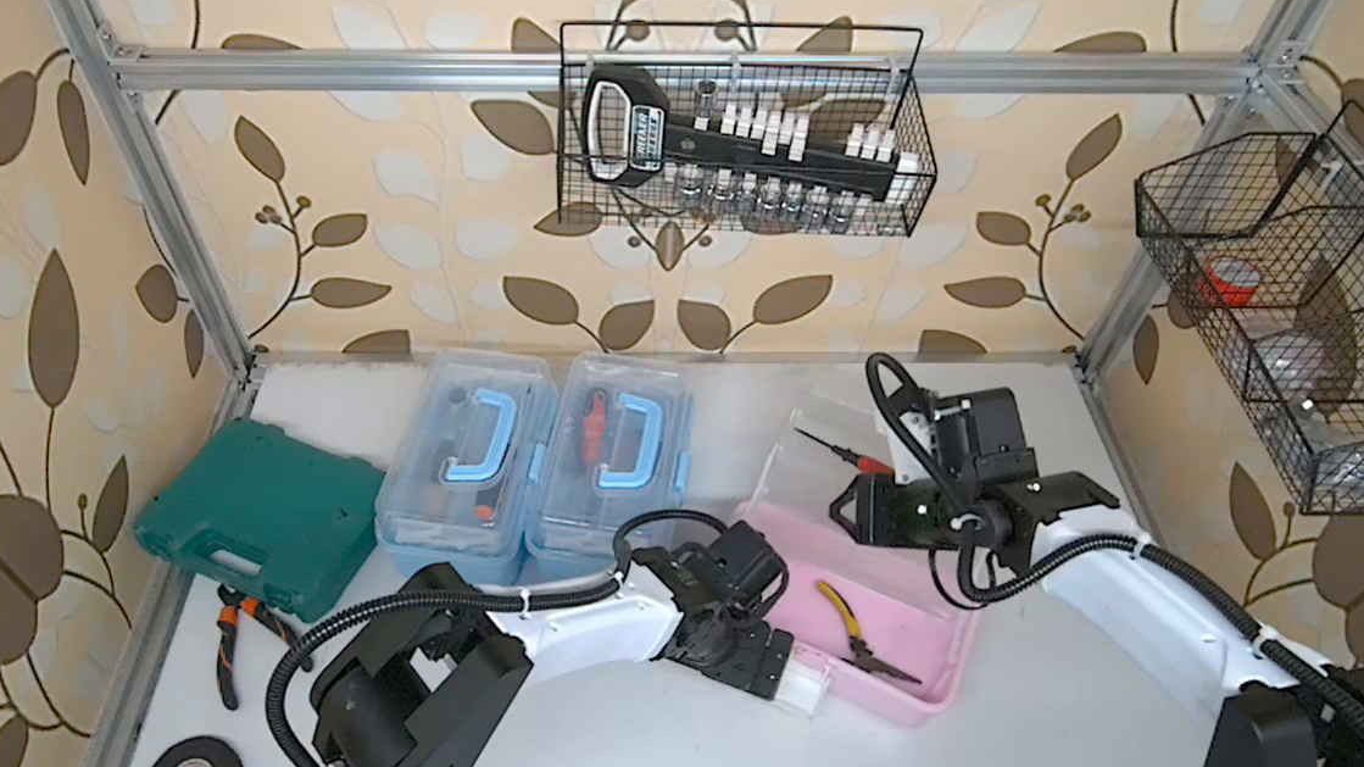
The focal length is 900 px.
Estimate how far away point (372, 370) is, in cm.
122.6
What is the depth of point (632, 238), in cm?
111.7
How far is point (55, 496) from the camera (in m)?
0.87
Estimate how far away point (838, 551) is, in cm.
95.6
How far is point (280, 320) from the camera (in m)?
1.22
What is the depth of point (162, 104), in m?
0.99
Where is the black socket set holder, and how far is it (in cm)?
(630, 139), 88.0 cm
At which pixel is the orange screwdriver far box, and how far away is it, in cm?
(593, 426), 105.5 cm
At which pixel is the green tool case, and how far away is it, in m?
(290, 520), 1.004 m
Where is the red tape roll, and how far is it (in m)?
(1225, 281), 0.821 m
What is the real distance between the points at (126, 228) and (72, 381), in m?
0.22
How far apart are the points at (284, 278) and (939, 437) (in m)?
0.84
